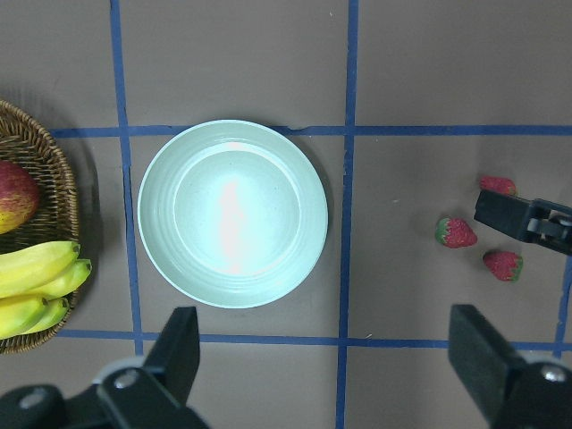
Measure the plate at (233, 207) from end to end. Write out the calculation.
Physical size ≈ 19.5 cm
Endpoints: (138, 214), (327, 214)
Size in pixels = 327 - 138 = 189 px
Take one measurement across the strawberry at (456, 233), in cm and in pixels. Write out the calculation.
Physical size ≈ 2.9 cm
Endpoints: (456, 218), (456, 248)
Size in pixels = 248 - 218 = 30 px
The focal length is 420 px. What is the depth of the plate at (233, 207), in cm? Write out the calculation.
Distance = focal length × physical size / size in pixels = 420 × 19.5 / 189 = 43.3 cm
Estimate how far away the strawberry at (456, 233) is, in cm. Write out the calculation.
Distance = focal length × physical size / size in pixels = 420 × 2.9 / 30 = 40.6 cm
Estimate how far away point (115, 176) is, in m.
0.450
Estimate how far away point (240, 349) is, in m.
0.481
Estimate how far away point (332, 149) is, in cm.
43.1
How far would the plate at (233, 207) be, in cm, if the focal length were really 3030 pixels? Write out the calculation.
Distance = focal length × physical size / size in pixels = 3030 × 19.5 / 189 = 312.6 cm
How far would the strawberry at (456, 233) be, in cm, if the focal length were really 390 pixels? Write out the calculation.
Distance = focal length × physical size / size in pixels = 390 × 2.9 / 30 = 37.7 cm
